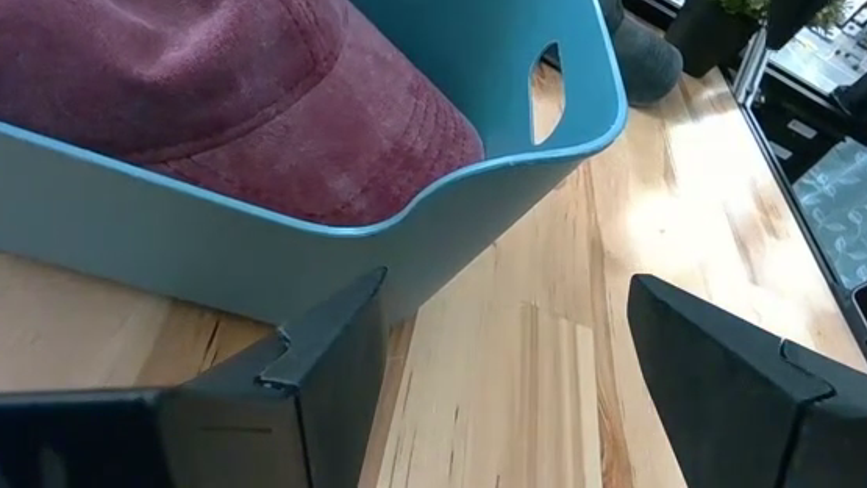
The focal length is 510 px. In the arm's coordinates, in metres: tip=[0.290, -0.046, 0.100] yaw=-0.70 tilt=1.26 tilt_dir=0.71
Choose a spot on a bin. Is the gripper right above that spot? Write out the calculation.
Bin: pixel (494, 19)
Spot straight below the gripper: (386, 466)
Gap right in the image ≈ -0.005 m, ignoring height (the point only appears right of the landing spot because of the viewpoint)
Gap up in the image ≈ 0.163 m
Image right, in the arm's axes = (cos(yaw), sin(yaw)) = (cos(-0.70), sin(-0.70)) = (0.765, -0.644)
Image up, in the arm's axes = (-sin(yaw), cos(yaw)) = (0.644, 0.765)
Move = gap right × image right + gap up × image up = -0.005 × (0.765, -0.644) + 0.163 × (0.644, 0.765) = (0.101, 0.128) m
Goal = tip + move = (0.290, -0.046) + (0.101, 0.128) = (0.391, 0.082) m
Length of the move = √(0.101² + 0.128²) = 0.163 m
Lined up (within 0.02 m)? 0.163 ≥ 0.02, so no
